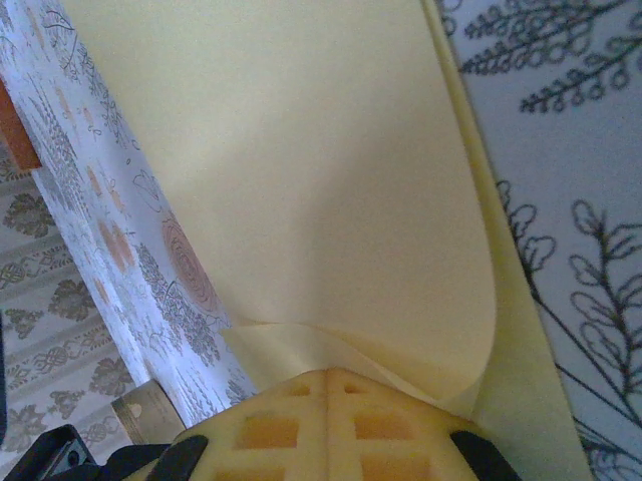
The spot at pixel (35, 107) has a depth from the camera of 0.28 meters.
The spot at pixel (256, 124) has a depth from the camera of 0.08 meters.
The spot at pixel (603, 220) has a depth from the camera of 0.04 meters.
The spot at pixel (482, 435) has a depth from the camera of 0.06 meters.
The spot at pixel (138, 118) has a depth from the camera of 0.12 meters.
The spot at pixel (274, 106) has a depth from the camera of 0.07 meters.
